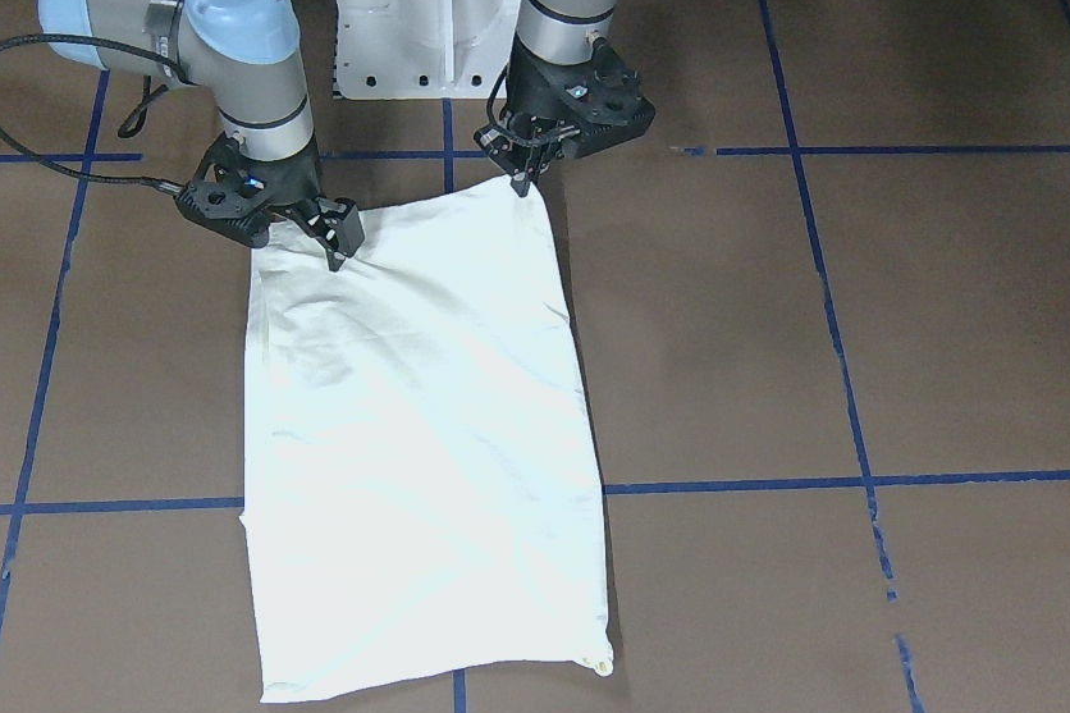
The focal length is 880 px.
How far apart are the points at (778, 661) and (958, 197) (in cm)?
57.9
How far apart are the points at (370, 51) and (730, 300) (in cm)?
50.9
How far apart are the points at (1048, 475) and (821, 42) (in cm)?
57.3
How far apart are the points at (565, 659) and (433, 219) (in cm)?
45.4
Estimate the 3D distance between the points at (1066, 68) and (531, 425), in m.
0.83
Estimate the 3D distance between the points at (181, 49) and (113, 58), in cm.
6.1
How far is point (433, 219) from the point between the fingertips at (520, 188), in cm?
9.6
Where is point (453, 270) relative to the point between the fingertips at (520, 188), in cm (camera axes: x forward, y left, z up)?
1.6, 6.9, -8.1
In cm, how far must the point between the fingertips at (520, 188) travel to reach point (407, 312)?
17.0
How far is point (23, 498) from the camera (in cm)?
81.4
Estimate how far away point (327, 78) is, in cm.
102.7
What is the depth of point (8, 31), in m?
1.05
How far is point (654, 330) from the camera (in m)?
0.92
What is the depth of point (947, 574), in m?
0.82
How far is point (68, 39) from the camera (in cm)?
67.6
